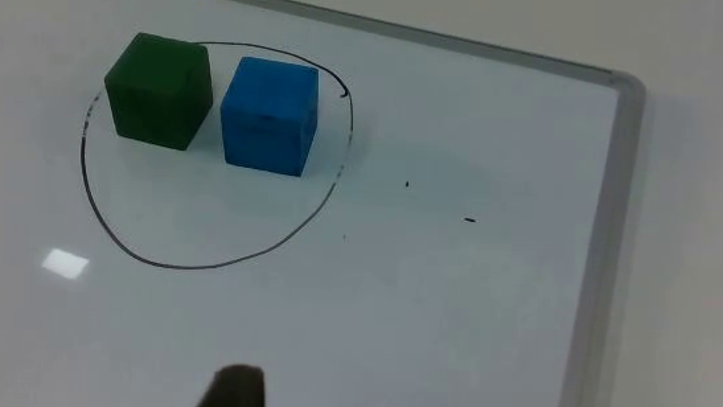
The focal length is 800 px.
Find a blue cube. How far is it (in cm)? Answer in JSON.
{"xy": [268, 107], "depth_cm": 46.9}
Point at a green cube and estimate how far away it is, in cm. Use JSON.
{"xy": [160, 81], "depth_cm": 48.6}
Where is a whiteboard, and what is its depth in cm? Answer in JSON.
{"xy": [415, 329], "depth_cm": 42.9}
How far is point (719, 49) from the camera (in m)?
0.601
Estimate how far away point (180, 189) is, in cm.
49.5
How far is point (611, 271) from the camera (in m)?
0.459
